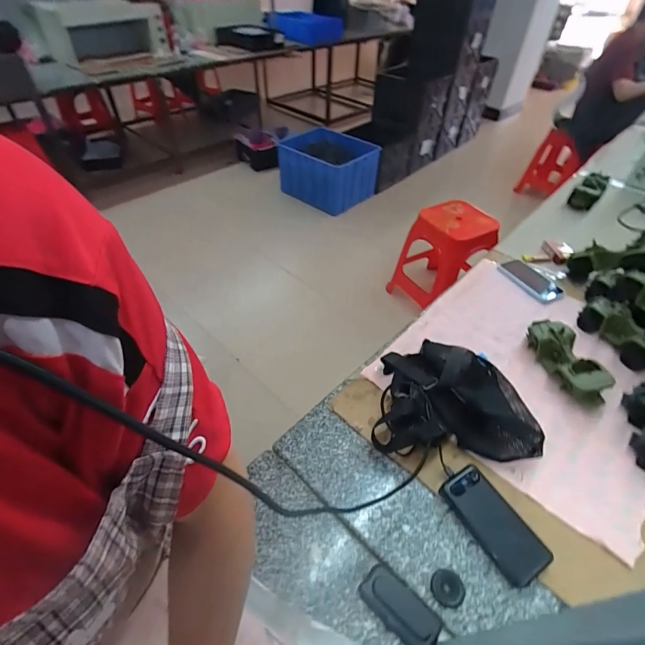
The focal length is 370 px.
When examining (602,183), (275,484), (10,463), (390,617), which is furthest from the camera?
(602,183)

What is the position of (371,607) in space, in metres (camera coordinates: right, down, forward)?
(0.065, 0.378, 0.486)

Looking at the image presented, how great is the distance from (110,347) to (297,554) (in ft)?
1.628

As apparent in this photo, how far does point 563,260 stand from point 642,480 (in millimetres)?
651

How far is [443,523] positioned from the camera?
0.565 m

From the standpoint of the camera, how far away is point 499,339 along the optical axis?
830 millimetres

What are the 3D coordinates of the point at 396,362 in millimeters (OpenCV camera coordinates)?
(140, 76, 692)

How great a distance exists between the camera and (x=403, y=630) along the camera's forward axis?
0.467 m

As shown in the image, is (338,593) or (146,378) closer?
(146,378)

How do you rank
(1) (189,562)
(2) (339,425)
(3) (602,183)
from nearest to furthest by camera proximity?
(1) (189,562) < (2) (339,425) < (3) (602,183)

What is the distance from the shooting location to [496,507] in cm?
56.4

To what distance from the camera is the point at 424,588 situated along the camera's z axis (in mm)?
508

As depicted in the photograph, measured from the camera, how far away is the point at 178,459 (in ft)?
0.740

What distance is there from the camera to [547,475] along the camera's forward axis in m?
0.627

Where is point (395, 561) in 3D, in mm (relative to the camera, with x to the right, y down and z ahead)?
(105, 345, 529)

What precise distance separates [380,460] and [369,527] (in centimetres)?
10.9

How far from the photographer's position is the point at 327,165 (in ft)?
8.740

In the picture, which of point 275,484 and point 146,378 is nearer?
point 146,378

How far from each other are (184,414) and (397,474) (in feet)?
1.583

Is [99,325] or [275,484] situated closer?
[99,325]

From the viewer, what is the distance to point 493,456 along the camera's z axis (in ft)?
2.012

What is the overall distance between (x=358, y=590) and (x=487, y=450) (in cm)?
29.9

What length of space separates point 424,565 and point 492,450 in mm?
215
